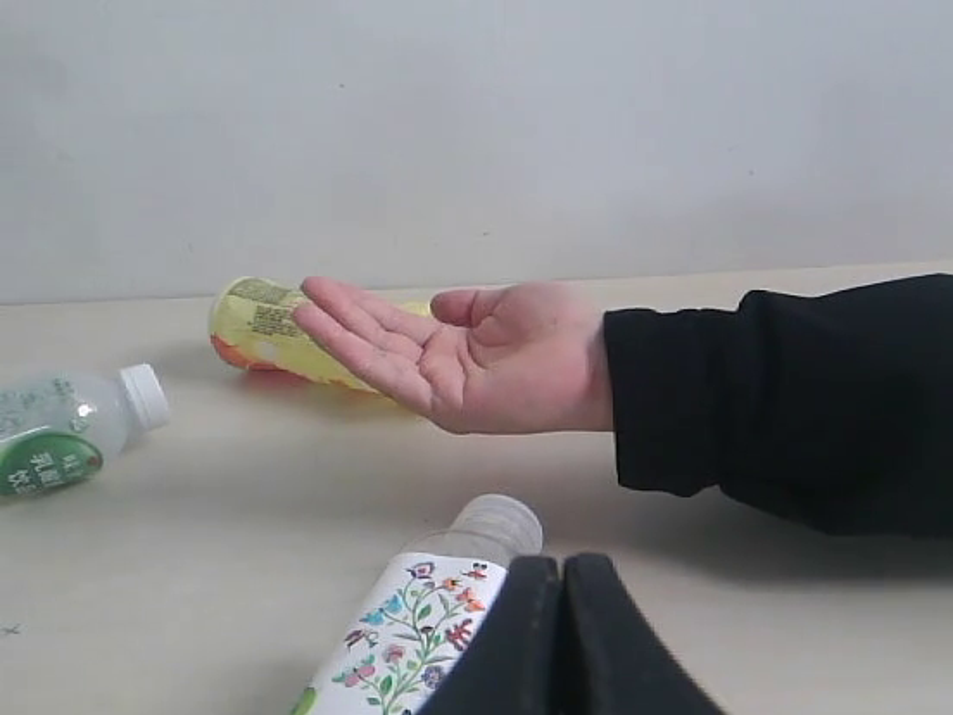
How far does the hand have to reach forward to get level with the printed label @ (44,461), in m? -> Still 0.326 meters.
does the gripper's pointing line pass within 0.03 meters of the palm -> no
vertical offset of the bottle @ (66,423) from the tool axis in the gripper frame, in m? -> The TCP, moving up or down in the end effector's frame to center on the bottle @ (66,423), needs to go 0.114 meters down.
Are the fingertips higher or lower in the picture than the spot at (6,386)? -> The fingertips are lower in the picture.
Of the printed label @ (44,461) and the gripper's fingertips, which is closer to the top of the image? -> The printed label @ (44,461) is nearer the top of the image than the gripper's fingertips.
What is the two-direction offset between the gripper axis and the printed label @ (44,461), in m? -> You'd move 0.273 meters to the left and 0.130 meters down.
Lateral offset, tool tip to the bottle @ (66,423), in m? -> 0.266 meters to the left or so.
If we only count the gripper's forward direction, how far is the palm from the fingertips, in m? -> I'd say 0.246 meters.
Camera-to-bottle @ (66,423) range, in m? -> About 0.477 meters.
